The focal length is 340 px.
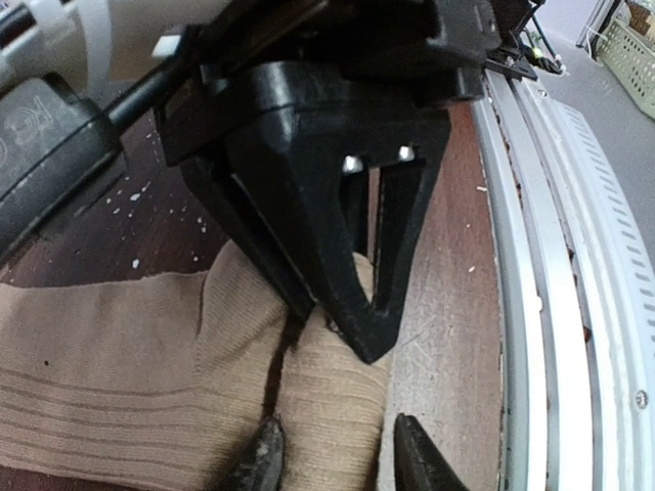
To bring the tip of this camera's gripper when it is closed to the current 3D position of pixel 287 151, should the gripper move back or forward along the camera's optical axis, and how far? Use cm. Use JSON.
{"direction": "back", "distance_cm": 3.4}

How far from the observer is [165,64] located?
0.213 feet

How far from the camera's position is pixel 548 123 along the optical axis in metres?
0.24

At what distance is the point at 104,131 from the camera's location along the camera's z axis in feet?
0.15

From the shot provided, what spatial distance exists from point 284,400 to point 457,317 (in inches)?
3.25

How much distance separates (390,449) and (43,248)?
0.18 m

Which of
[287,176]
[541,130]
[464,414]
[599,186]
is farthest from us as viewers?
[541,130]

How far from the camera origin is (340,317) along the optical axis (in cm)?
8.9

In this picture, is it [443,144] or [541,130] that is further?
[541,130]

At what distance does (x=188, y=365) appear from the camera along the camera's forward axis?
0.11m

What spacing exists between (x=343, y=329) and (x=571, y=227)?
17.1 cm

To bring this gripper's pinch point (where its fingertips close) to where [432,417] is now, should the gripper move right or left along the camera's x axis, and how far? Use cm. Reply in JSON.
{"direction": "right", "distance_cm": 3.5}

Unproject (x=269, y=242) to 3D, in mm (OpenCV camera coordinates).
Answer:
(-20, -4, 99)

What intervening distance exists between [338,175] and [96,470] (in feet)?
0.43

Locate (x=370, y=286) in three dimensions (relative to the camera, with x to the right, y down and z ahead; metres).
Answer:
(0.010, 0.010, 0.105)

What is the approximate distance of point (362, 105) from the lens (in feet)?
0.22

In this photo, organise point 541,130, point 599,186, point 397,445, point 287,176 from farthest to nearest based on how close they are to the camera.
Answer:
1. point 541,130
2. point 599,186
3. point 397,445
4. point 287,176

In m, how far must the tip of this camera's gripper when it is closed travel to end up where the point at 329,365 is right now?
0.02

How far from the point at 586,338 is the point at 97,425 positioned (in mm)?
222

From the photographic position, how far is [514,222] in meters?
0.17

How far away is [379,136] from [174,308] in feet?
0.33

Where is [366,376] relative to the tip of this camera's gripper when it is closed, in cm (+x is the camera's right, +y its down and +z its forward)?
(0.8, -1.6, 0.4)

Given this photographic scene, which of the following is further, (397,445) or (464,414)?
(464,414)

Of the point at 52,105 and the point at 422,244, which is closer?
the point at 52,105

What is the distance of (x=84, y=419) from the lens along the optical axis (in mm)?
96

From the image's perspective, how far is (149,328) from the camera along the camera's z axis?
119mm

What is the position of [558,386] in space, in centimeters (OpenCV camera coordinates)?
(10.0, 5.9, 12.6)
